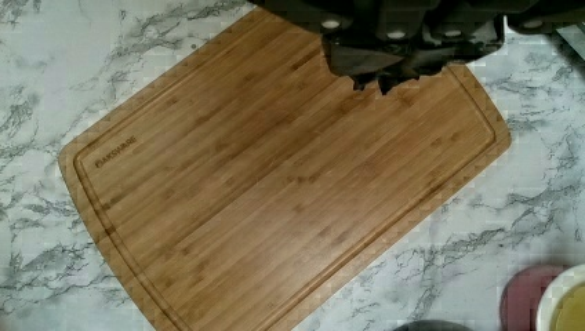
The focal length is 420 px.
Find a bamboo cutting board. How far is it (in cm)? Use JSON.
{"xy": [276, 179], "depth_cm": 44.4}
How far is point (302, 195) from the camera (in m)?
0.44
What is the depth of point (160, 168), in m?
0.45
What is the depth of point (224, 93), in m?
0.47
